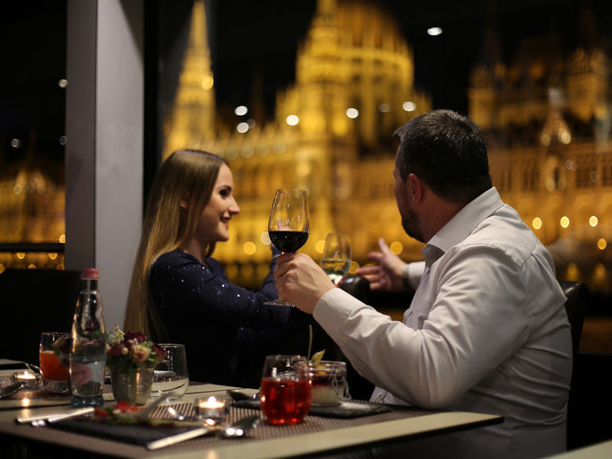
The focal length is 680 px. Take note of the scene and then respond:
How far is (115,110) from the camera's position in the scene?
347cm

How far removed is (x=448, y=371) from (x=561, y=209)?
4.42 ft

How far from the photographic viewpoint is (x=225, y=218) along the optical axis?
2.57m

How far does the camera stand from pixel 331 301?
4.85 ft

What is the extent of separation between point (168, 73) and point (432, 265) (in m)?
2.54

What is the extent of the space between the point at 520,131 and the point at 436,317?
143 centimetres

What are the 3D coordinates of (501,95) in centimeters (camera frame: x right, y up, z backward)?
(75, 52, -262)

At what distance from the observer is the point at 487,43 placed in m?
2.66

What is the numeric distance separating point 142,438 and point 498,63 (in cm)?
210

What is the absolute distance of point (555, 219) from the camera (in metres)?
2.47

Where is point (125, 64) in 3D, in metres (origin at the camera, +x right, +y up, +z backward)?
(-0.93, 0.85, -3.54)

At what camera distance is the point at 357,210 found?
307 cm

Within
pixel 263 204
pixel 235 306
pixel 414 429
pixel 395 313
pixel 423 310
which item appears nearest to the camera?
pixel 414 429

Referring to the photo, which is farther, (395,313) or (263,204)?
(263,204)

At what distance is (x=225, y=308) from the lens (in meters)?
2.21

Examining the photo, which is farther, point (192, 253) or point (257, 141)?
point (257, 141)

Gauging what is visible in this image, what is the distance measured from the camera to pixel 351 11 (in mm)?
3108

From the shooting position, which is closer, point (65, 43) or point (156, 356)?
point (156, 356)

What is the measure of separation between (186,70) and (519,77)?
1.91 m

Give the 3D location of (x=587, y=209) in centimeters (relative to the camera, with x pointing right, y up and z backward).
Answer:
(99, 7, -240)

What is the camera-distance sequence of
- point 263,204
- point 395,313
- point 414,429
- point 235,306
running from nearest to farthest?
1. point 414,429
2. point 235,306
3. point 395,313
4. point 263,204

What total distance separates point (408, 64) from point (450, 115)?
4.15 ft

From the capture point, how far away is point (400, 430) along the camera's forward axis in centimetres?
113
